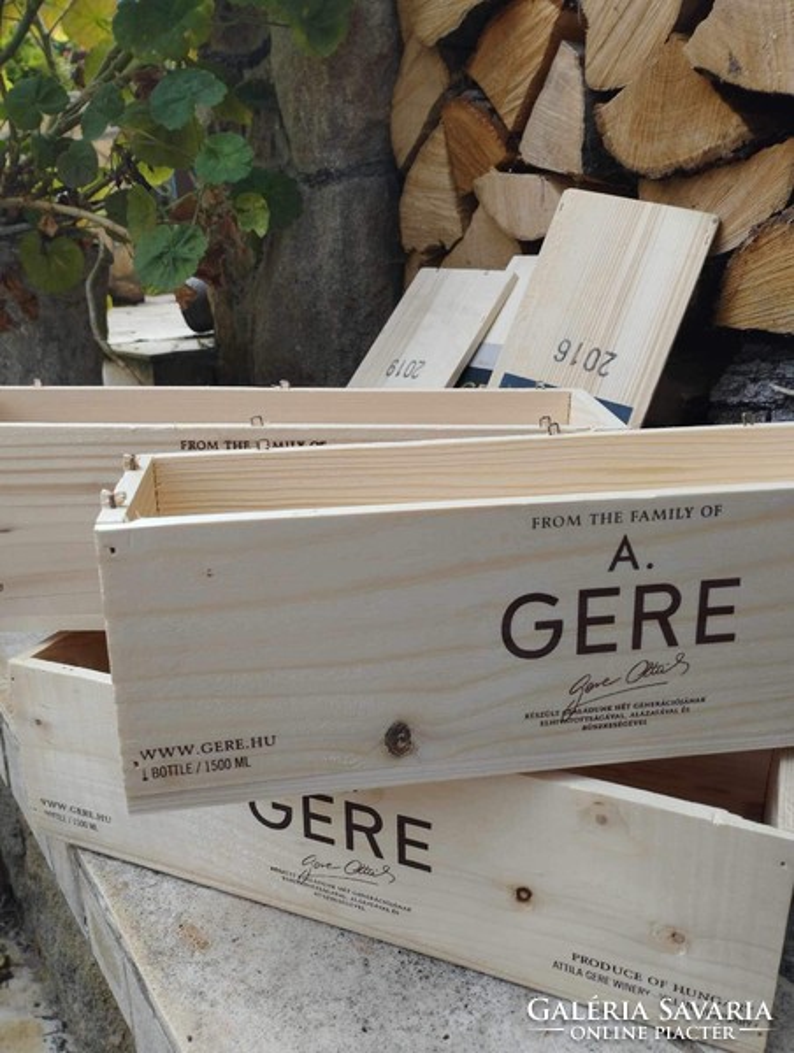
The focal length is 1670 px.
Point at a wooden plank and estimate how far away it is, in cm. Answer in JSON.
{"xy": [606, 299], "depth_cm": 128.1}
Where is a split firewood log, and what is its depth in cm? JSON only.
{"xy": [670, 118], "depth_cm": 121.3}
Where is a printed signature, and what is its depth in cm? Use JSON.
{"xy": [622, 683], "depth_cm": 87.7}
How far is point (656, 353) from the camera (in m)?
1.230
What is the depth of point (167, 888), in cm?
96.5
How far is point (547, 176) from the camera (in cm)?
136.3
